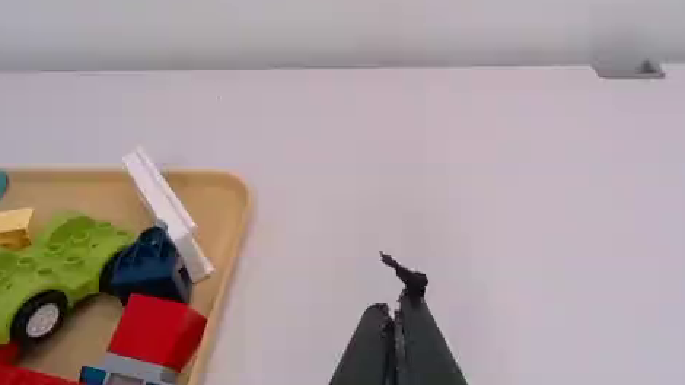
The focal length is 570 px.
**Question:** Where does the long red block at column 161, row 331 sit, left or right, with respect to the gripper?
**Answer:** left

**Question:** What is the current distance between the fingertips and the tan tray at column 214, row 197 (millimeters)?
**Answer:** 328 millimeters

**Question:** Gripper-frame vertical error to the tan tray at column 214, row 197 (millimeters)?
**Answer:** down 150 millimeters

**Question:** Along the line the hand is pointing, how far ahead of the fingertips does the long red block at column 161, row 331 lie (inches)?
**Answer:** 5.2 inches

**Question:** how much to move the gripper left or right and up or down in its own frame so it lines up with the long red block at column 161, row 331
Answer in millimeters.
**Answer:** left 113 millimeters / down 140 millimeters

